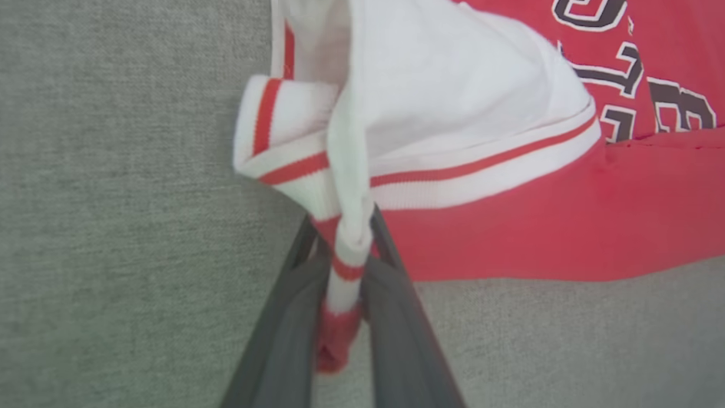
- For the surface at (53, 223) and the surface at (617, 311), whose distance to the camera is larger? Tell me briefly.
- That would be the surface at (617, 311).
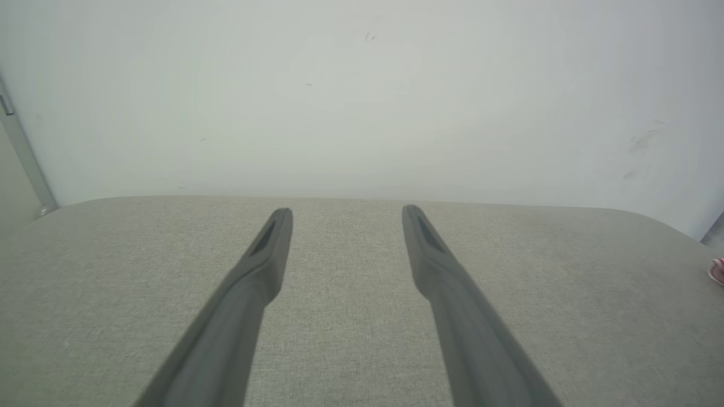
- For the surface at (419, 186) and the surface at (566, 293), whose distance to the camera is larger? Tell me briefly.
- That would be the surface at (419, 186).
